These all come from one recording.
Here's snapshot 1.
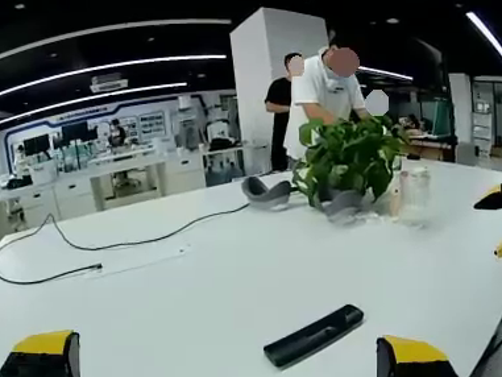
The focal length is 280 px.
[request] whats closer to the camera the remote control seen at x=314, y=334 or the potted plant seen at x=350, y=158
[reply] the remote control
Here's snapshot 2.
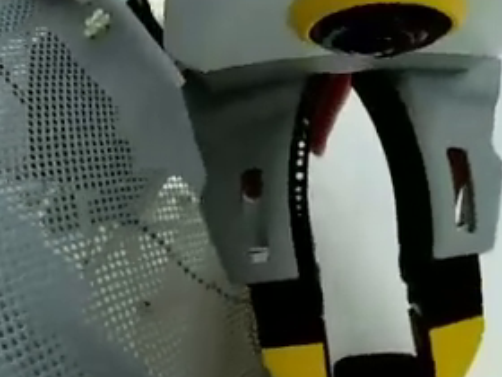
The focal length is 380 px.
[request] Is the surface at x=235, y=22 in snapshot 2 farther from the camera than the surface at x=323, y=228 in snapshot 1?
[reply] no
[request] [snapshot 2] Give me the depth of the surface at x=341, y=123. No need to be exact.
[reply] approx. 324 mm
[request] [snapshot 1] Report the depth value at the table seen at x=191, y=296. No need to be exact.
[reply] approx. 450 mm
